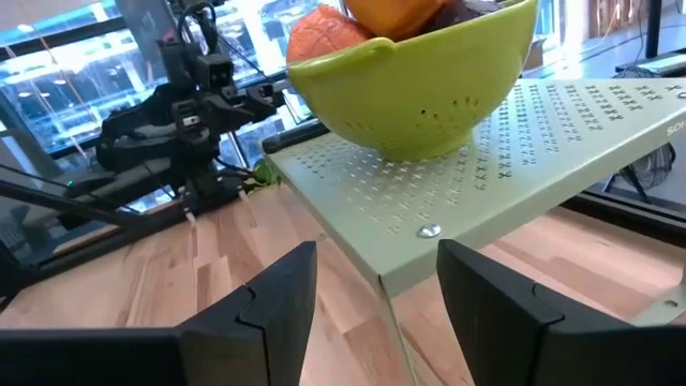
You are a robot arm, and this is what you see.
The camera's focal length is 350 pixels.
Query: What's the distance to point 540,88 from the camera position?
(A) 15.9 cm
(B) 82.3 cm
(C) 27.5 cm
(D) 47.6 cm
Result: C
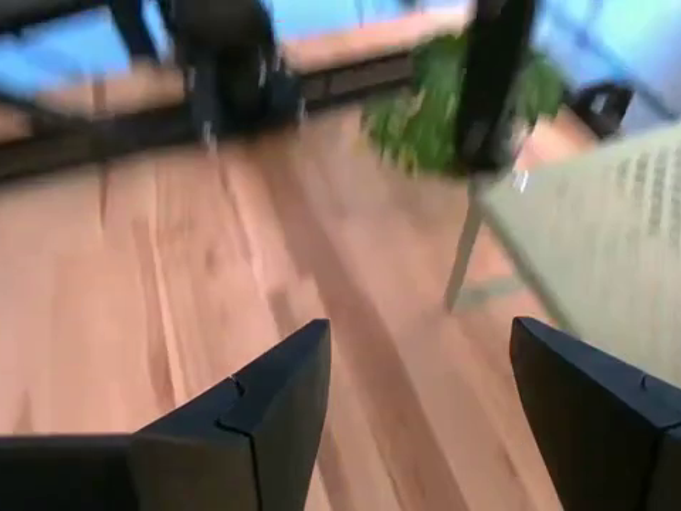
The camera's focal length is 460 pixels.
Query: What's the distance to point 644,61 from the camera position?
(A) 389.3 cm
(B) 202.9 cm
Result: B
